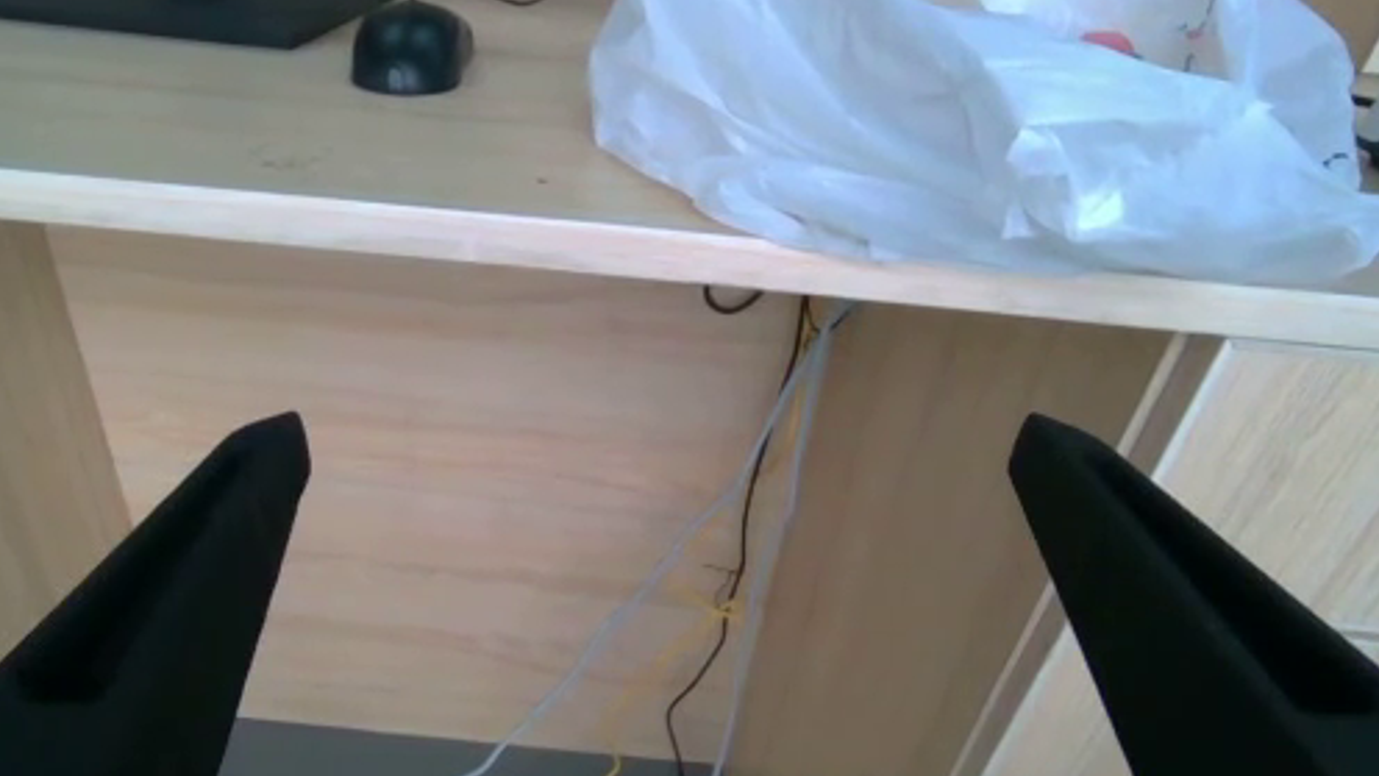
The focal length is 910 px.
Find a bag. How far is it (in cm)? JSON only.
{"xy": [966, 101], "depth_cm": 24.2}
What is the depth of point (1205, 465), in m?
0.349
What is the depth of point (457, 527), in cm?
105.6
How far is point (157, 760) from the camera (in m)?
0.083
